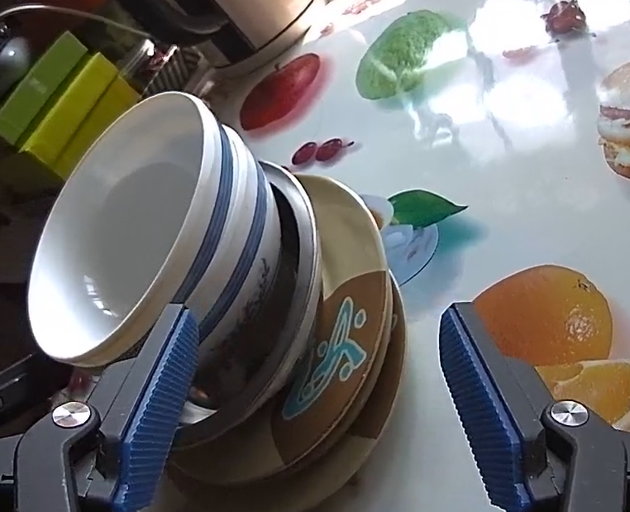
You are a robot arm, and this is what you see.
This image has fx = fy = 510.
Estimate how far from the lens point (x=194, y=503) is.
(A) 8.3 in
(B) 14.3 in
A
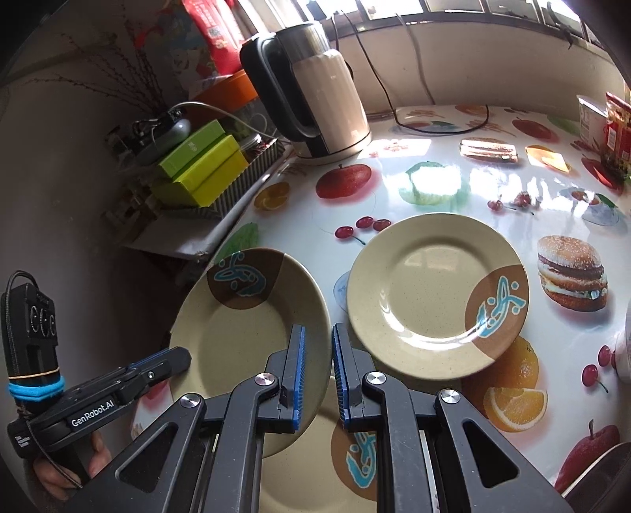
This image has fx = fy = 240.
Estimate how far from the lens point (x=233, y=377) is.
(A) 9.0 in
(B) 14.4 in
(C) 5.6 in
(D) 23.0 in
C
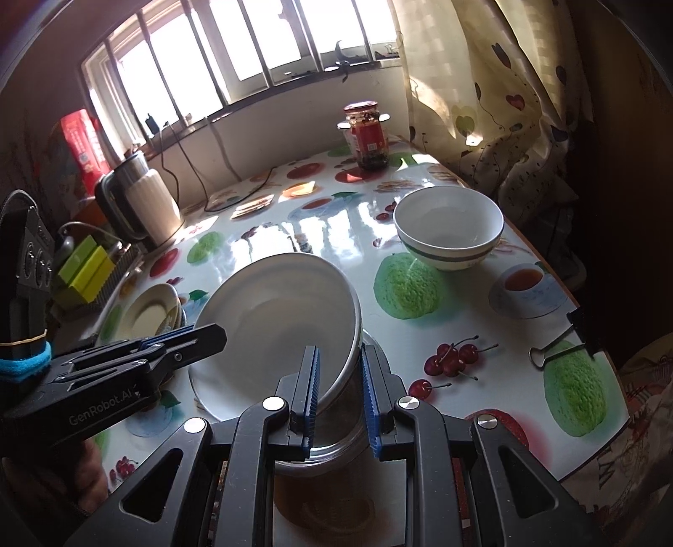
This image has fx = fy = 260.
Estimate how far from the lens point (x=412, y=402) is.
(A) 3.1 in
(B) 1.9 in
(C) 5.1 in
(D) 1.1 in
A
